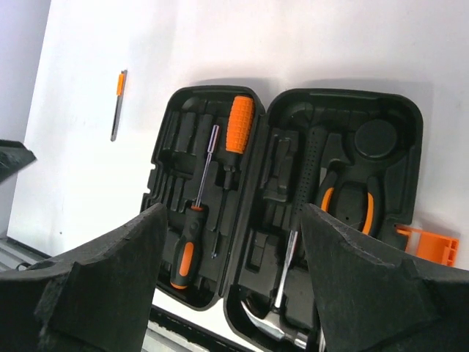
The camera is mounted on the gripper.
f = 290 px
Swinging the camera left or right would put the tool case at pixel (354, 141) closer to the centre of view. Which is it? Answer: right
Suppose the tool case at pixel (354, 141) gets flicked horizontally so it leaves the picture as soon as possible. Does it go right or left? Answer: right
